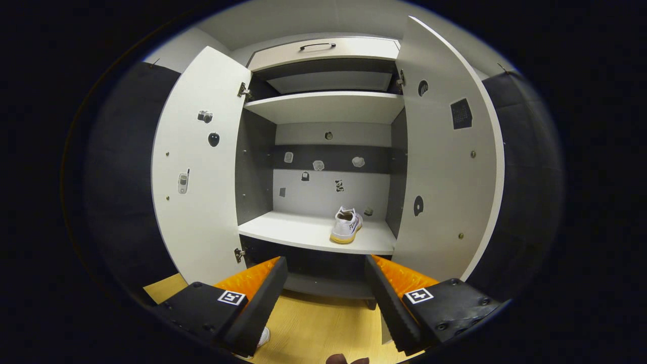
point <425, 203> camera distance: 233 millimeters
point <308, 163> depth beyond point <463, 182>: 544 millimeters
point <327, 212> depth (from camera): 681 millimeters
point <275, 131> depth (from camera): 677 millimeters
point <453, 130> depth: 145 millimeters
